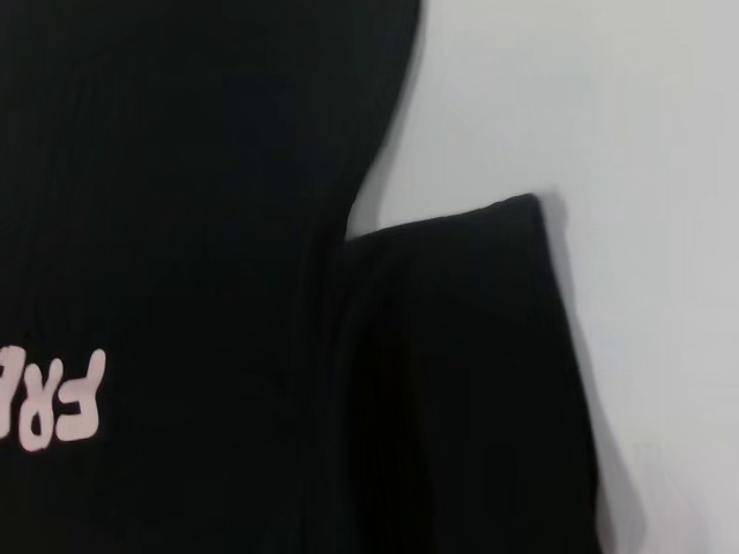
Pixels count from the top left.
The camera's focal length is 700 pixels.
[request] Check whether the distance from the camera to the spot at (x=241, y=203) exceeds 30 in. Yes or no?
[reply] no
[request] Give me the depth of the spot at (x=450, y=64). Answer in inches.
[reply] About 11.9 in.
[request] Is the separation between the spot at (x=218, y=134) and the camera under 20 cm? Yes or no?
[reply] no
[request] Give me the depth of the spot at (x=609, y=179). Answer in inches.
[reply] I'd say 9.7 in.
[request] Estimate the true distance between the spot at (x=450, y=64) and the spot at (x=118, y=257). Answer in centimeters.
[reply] About 21.3 cm apart.
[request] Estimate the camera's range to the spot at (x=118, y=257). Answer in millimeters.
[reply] Estimated at 391 mm.
